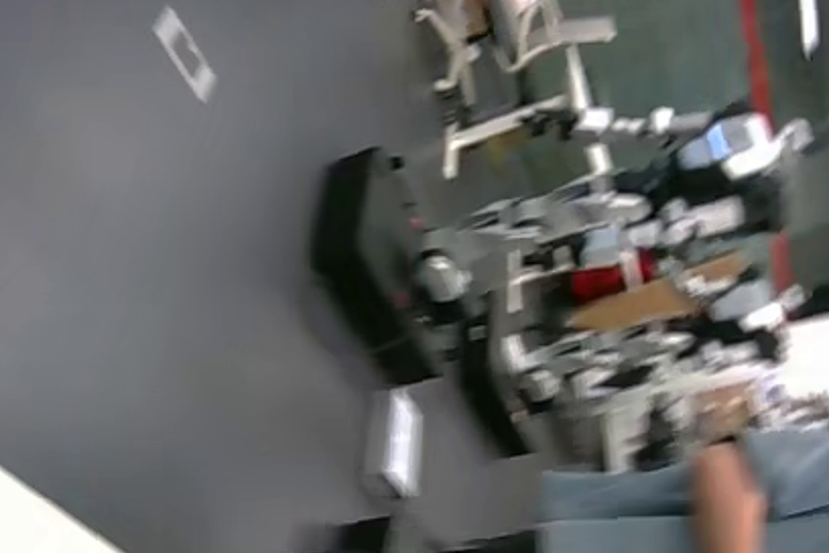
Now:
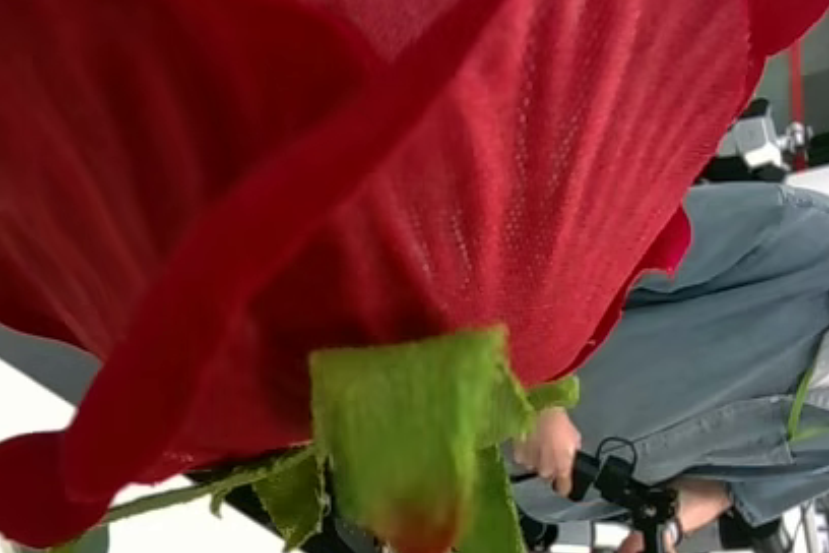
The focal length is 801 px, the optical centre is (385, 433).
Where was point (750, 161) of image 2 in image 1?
[748, 324]
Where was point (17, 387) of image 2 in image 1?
out of view
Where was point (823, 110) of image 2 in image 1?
[806, 273]
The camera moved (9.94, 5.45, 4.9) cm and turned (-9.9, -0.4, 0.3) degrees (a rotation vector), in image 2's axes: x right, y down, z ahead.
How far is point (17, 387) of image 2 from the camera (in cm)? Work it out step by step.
In image 1: out of view, so can't triangulate
Estimated depth ≈ 54.7 cm
